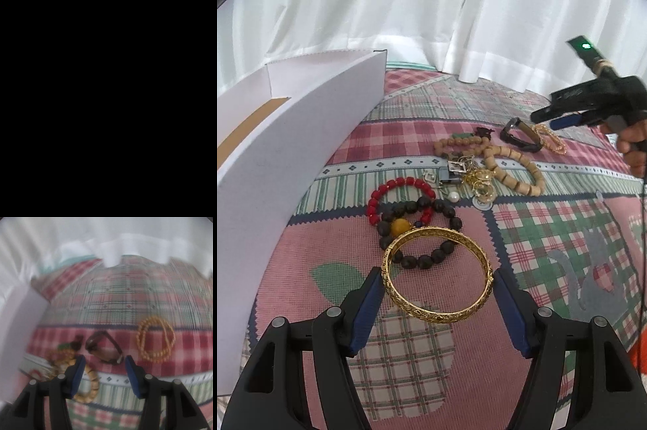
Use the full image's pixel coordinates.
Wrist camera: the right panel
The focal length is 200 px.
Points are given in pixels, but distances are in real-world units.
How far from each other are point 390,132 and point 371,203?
12.9cm

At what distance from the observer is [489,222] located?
205 millimetres

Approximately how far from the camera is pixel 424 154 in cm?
24.8

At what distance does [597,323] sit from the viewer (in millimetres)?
52

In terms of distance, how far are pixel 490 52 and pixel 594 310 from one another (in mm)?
608

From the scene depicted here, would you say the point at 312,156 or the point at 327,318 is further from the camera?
the point at 312,156

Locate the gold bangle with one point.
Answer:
(437,274)

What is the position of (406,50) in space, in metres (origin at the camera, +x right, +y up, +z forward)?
(-0.075, 0.460, 0.430)

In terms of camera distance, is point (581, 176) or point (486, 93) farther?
point (486, 93)

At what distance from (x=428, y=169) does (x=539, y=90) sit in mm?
568

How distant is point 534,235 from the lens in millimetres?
205

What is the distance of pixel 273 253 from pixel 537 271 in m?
0.262

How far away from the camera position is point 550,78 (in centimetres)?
45.3

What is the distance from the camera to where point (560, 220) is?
223 mm

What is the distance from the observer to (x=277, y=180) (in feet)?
0.460

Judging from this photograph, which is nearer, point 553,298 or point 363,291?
point 363,291

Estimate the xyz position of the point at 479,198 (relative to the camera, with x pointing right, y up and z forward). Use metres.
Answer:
(0.052, 0.017, 0.219)

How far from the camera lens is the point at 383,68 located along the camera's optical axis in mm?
269
